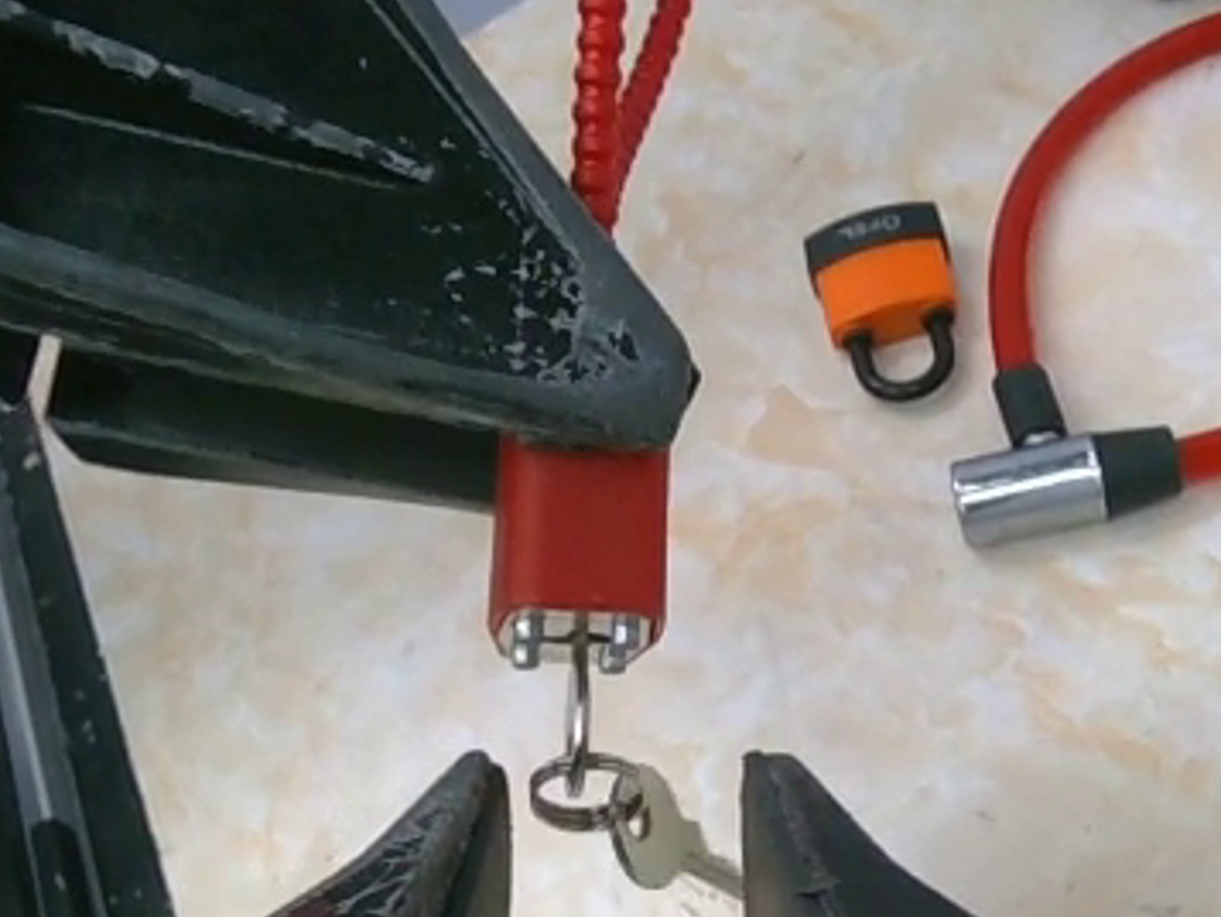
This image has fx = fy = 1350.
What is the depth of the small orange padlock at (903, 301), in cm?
42.6
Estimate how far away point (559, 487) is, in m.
0.140
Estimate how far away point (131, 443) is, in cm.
17.4
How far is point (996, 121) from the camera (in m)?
0.485
